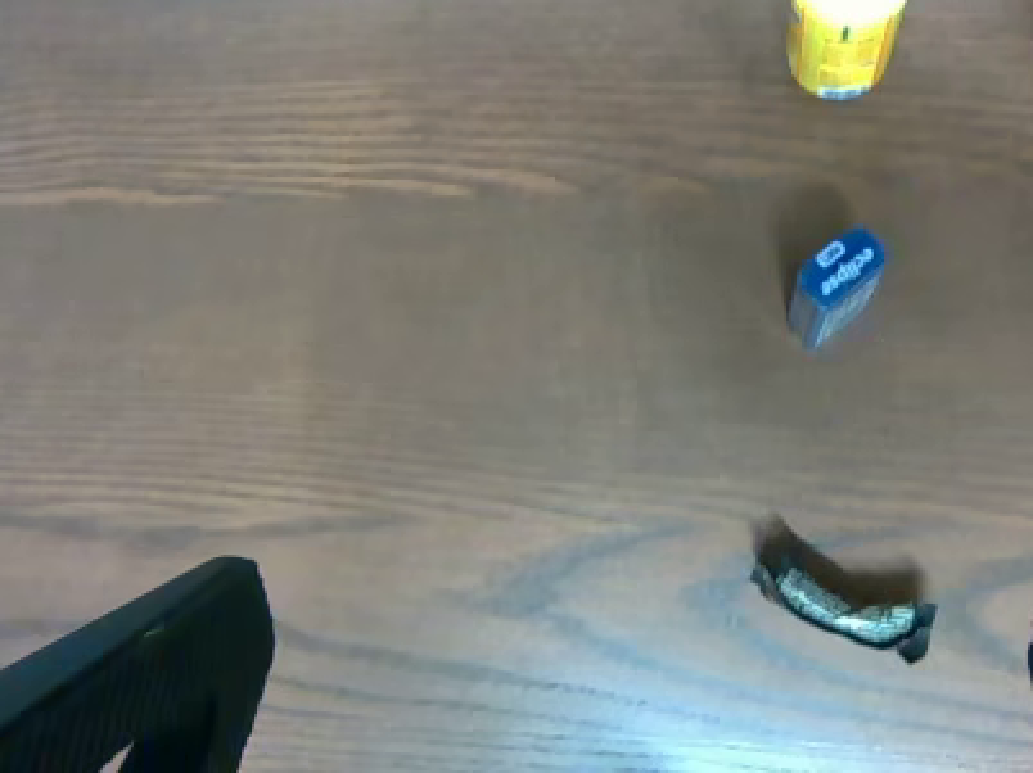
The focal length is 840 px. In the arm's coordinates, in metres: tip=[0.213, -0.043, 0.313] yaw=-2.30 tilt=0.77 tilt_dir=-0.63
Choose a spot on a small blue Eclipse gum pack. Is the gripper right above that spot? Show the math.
Small blue Eclipse gum pack: at (838, 276)
Spot straight below the gripper: (700, 587)
Offset right in the picture ≈ 0.062 m
Offset up in the picture ≈ 0.128 m
Picture right, in the arm's axes = (cos(yaw), sin(yaw)) = (cos(-2.30), sin(-2.30)) = (-0.666, -0.746)
Picture up, in the arm's axes = (-sin(yaw), cos(yaw)) = (0.746, -0.666)
Move = offset right × picture right + offset up × picture up = 0.062 × (-0.666, -0.746) + 0.128 × (0.746, -0.666) = (0.054, -0.132) m
New position = tip + move = (0.213, -0.043) + (0.054, -0.132) = (0.267, -0.175) m
Length of the move = √(0.054² + (-0.132)²) = 0.143 m
Lined up (within 0.02 m)? 0.143 ≥ 0.02, so no
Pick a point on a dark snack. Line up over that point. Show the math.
Dark snack: at (800, 579)
Spot straight below the gripper: (700, 587)
Offset right in the picture ≈ 0.045 m
Offset up in the picture ≈ 0.004 m
Picture right, in the arm's axes = (cos(yaw), sin(yaw)) = (cos(-2.30), sin(-2.30)) = (-0.666, -0.746)
Picture up, in the arm's axes = (-sin(yaw), cos(yaw)) = (0.746, -0.666)
Move = offset right × picture right + offset up × picture up = 0.045 × (-0.666, -0.746) + 0.004 × (0.746, -0.666) = (-0.027, -0.036) m
New position = tip + move = (0.213, -0.043) + (-0.027, -0.036) = (0.186, -0.079) m
Length of the move = √((-0.027)² + (-0.036)²) = 0.045 m
Already lined up (within 0.02 m)? 0.045 ≥ 0.02, so no
